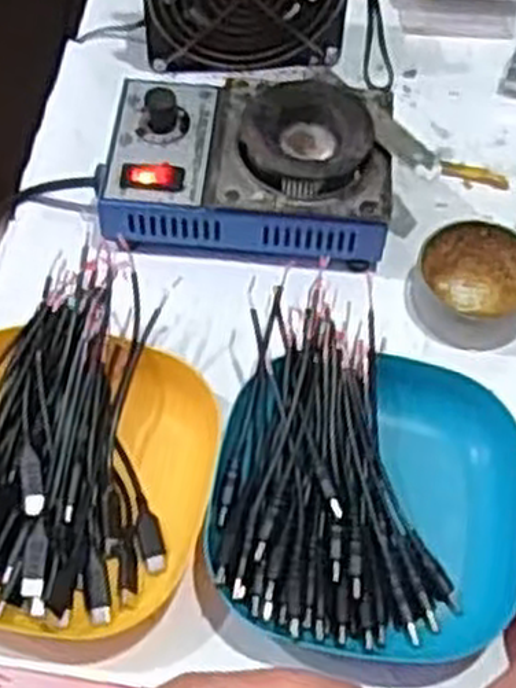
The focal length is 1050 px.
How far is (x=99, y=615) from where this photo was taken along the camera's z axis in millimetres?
457

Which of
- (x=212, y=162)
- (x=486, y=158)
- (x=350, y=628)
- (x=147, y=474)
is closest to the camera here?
(x=350, y=628)

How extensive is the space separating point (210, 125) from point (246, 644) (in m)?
0.268

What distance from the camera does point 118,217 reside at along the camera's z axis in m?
0.545

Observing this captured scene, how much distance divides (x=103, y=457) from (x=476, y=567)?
17.4 cm

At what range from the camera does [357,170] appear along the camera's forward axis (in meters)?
0.546

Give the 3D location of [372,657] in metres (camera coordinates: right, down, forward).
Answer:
(0.048, 0.131, 0.450)

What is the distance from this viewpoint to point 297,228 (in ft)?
1.780

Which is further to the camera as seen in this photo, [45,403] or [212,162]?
[212,162]

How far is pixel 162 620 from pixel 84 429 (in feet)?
0.303

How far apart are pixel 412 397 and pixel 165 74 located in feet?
0.851

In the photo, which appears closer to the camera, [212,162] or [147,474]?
[147,474]

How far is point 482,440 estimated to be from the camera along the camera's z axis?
489 mm

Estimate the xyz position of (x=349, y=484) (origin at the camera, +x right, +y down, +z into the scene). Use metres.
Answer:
(0.041, 0.062, 0.474)

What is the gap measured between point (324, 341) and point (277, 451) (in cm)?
5.8

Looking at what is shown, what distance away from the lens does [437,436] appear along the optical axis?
1.647 ft

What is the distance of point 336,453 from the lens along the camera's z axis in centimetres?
47.9

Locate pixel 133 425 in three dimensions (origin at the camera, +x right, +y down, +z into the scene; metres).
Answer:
(-0.059, 0.038, 0.506)

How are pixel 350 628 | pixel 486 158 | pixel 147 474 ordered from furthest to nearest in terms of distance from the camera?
pixel 486 158 > pixel 147 474 > pixel 350 628

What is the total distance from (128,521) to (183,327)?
0.361ft

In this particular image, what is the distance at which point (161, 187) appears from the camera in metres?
0.540

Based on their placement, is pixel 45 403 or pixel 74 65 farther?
pixel 74 65

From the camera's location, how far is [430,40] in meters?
0.662
